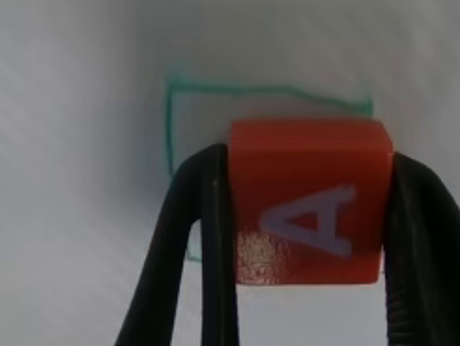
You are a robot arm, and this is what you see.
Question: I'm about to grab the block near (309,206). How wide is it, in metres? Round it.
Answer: 0.03

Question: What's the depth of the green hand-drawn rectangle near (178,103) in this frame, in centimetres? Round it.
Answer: 12

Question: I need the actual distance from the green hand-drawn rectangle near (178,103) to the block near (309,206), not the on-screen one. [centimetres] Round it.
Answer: 3

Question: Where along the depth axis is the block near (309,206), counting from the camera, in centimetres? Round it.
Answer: 11

